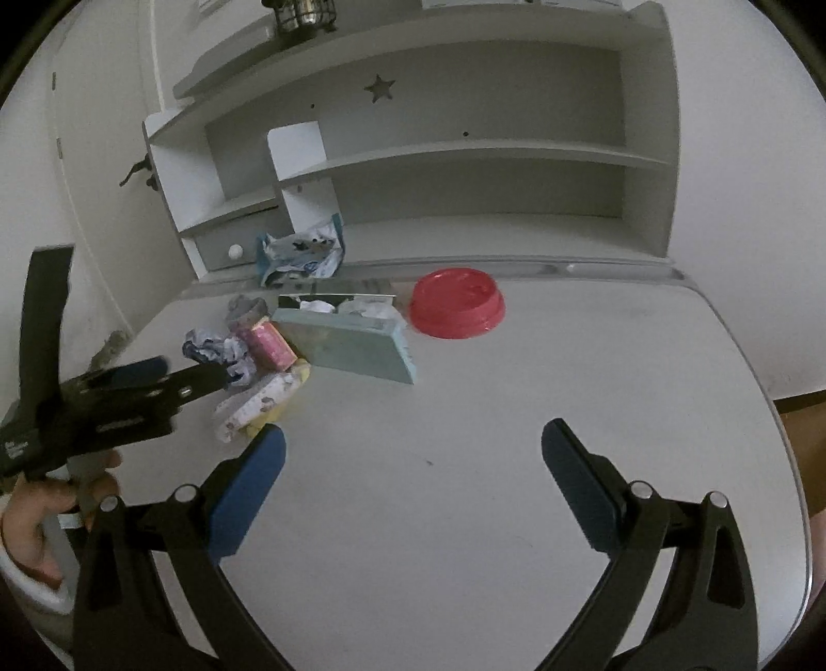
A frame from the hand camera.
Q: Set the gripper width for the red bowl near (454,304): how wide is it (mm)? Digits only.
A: 79
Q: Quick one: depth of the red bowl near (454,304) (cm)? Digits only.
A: 25.5
